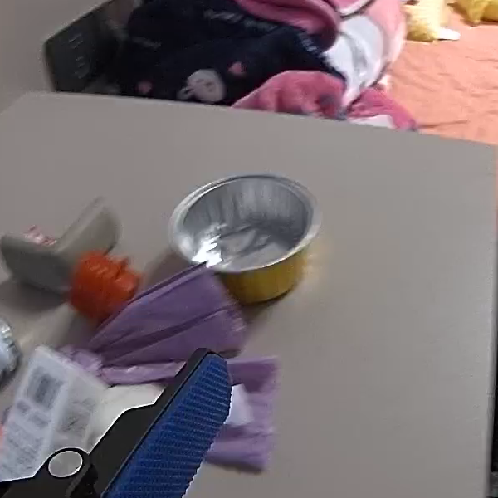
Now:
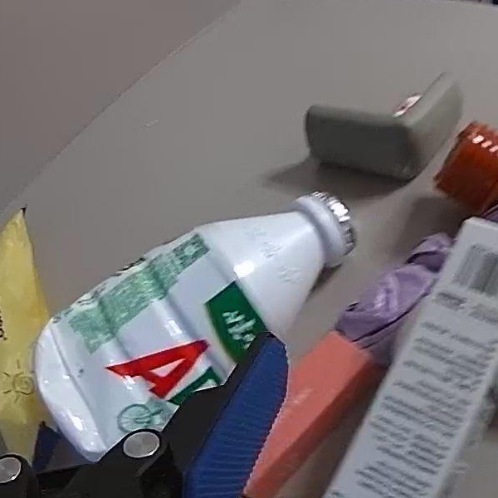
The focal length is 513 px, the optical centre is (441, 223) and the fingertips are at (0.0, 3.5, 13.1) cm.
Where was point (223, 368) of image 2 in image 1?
out of view
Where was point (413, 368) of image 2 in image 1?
[3, 454]
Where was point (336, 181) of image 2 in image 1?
[29, 295]
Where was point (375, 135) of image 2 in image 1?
[40, 262]
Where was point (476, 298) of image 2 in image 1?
[34, 407]
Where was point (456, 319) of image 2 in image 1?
[23, 421]
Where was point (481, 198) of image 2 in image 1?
[101, 314]
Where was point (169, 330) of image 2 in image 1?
out of view
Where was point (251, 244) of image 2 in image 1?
out of view
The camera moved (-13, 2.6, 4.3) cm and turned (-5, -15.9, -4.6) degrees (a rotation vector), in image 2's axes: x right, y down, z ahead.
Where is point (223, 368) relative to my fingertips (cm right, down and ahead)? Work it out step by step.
Match in image 1: out of view, so can't triangulate
Depth: about 16.6 cm
Right of the camera: about -7.8 cm
Down from the camera: about 5.2 cm
Offset = (right, down, depth) - fingertips = (-7.8, 5.2, 16.6) - (0.0, 3.5, 13.1) = (-7.8, 1.7, 3.5) cm
Is that point where the fingertips would close? no
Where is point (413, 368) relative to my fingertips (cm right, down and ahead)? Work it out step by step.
Match in image 1: (3, 454)
Lens distortion: too large to triangulate
Depth: about 13.9 cm
Right of the camera: about -0.8 cm
Down from the camera: about 4.1 cm
Offset = (right, down, depth) - fingertips = (-0.8, 4.1, 13.9) - (0.0, 3.5, 13.1) = (-0.8, 0.6, 0.8) cm
Is that point where the fingertips would close? maybe
